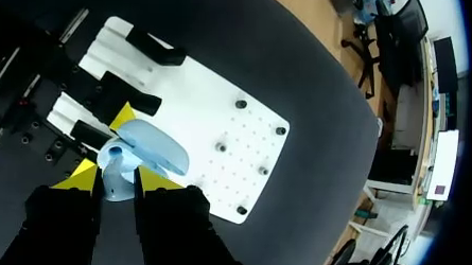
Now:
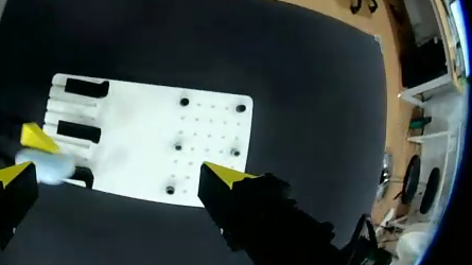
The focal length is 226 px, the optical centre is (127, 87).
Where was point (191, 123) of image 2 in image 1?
[238, 128]
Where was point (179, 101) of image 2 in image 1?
[236, 101]
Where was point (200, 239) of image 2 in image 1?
hidden
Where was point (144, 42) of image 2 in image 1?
[219, 29]
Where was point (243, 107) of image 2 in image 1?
[283, 130]
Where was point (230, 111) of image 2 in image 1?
[271, 130]
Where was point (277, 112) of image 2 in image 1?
[302, 146]
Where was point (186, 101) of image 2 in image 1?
[243, 104]
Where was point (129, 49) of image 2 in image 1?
[203, 28]
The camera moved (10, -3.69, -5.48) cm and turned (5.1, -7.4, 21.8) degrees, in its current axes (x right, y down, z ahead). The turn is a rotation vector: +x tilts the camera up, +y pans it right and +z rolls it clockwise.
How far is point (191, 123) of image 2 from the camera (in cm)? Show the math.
In image 1: (238, 128)
Lens distortion: too large to triangulate
Estimated depth ~ 28.9 cm
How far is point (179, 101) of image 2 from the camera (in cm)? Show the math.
In image 1: (236, 101)
Lens distortion: too large to triangulate
Estimated depth ~ 29.8 cm
